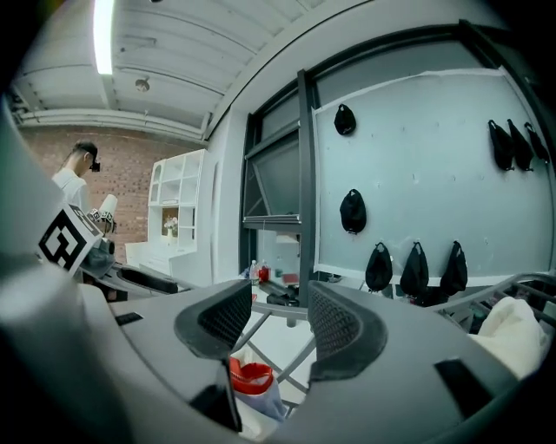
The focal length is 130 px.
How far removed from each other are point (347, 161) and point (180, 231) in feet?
5.814

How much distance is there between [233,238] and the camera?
1.468 meters

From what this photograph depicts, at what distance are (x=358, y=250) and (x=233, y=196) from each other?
1338mm

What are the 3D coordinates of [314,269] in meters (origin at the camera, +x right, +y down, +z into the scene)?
(0.242, 0.354, 0.846)

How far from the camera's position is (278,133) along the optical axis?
1.100 meters

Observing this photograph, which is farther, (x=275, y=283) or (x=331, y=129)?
(x=275, y=283)

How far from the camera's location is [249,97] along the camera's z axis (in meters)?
1.298

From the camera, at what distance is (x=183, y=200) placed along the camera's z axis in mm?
1344

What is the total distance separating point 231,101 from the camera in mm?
1409

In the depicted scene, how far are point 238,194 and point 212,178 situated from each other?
1.391ft

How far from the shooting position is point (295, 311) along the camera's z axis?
242mm

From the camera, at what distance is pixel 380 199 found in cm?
61.4

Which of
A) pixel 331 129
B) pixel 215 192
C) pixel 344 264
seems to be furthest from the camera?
pixel 215 192

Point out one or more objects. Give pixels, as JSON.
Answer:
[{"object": "red collar", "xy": [251, 378]}, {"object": "person", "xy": [77, 173]}]

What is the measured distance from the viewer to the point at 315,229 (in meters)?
0.864

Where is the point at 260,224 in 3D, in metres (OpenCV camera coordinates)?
(-0.177, 0.065, 1.258)

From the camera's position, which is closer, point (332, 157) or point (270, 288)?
point (332, 157)

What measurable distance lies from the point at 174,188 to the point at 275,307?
195.4 centimetres
